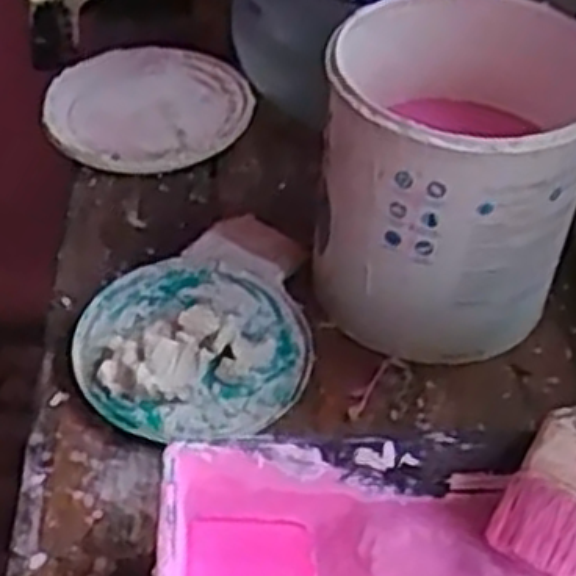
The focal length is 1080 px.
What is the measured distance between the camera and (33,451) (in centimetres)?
68.5

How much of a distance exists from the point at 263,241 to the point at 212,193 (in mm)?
96

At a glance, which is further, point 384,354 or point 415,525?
point 384,354

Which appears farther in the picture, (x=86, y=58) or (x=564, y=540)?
(x=86, y=58)

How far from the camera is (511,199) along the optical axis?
666mm

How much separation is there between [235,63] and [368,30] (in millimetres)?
253

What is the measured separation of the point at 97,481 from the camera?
67.1 cm

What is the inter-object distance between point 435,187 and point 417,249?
0.051 meters

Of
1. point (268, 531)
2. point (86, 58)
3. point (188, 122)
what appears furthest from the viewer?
point (86, 58)

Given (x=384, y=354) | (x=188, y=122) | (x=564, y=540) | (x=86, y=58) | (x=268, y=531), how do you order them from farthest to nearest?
(x=86, y=58), (x=188, y=122), (x=384, y=354), (x=268, y=531), (x=564, y=540)

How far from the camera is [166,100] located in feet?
3.187

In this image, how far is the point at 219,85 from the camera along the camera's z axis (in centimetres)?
100.0

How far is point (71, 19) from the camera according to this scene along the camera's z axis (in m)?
1.087

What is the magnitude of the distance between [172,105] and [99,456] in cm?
38.6

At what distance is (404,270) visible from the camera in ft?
2.362

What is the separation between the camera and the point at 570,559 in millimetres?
565

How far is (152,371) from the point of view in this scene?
2.313 feet

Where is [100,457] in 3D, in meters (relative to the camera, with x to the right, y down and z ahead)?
(-0.120, 0.109, 0.684)

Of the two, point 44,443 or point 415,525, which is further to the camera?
point 44,443

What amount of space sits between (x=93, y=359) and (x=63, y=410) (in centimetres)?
4.4

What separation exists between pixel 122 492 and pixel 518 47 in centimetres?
39.9

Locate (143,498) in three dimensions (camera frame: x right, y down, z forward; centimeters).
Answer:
(-8.9, 13.0, 65.4)

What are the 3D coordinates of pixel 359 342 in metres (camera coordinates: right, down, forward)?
(0.051, 0.040, 0.790)
